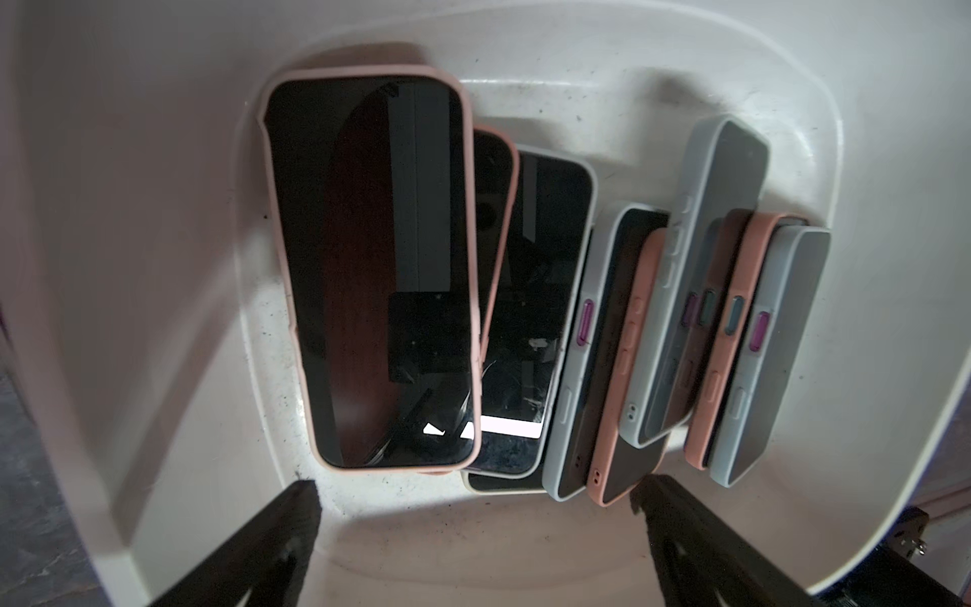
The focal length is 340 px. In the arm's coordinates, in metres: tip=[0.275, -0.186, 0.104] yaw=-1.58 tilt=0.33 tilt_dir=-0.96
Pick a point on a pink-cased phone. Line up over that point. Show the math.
Pink-cased phone: pixel (368, 264)
Where the gripper would land: (448, 391)
Offset right in the picture ≈ -0.028 m
Offset up in the picture ≈ 0.052 m
Picture right, in the arm's axes = (cos(yaw), sin(yaw)) = (cos(-1.58), sin(-1.58)) = (-0.009, -1.000)
Picture up, in the arm's axes = (-sin(yaw), cos(yaw)) = (1.000, -0.009)
Move = offset right * picture right + offset up * picture up = -0.028 * (-0.009, -1.000) + 0.052 * (1.000, -0.009) = (0.052, 0.028) m
Goal = tip + move = (0.275, -0.186) + (0.052, 0.028) = (0.327, -0.158) m
Length of the move = sqrt(0.052^2 + 0.028^2) = 0.059 m
Already lined up (within 0.02 m)? 0.059 >= 0.02, so no
